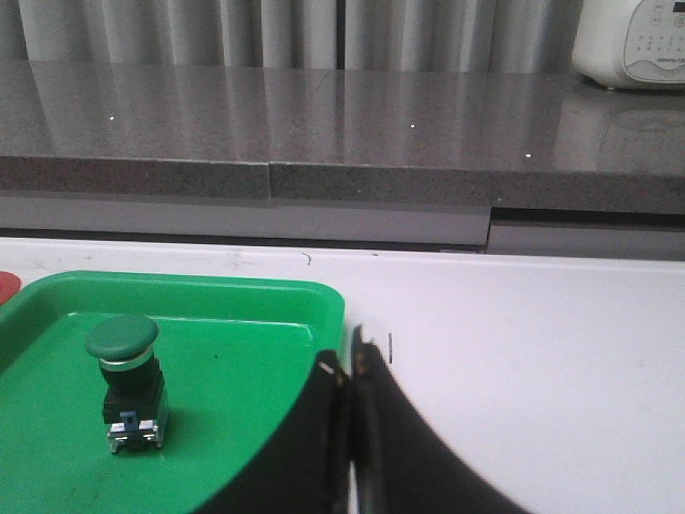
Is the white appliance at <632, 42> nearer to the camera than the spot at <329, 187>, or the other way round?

the spot at <329, 187>

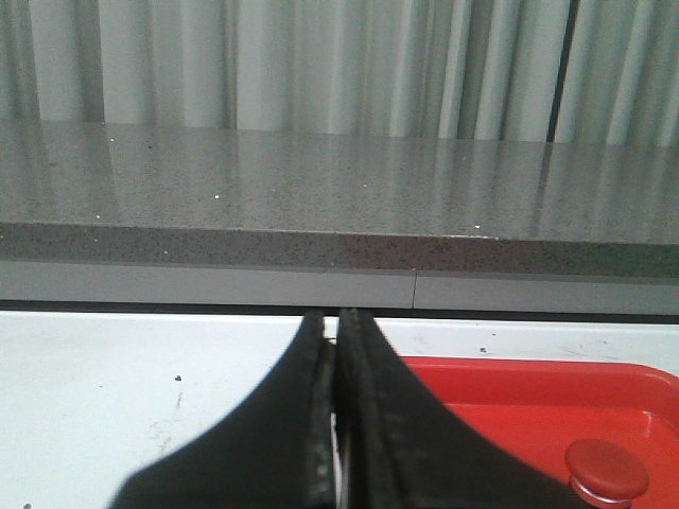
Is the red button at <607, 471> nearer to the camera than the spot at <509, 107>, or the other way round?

the red button at <607, 471>

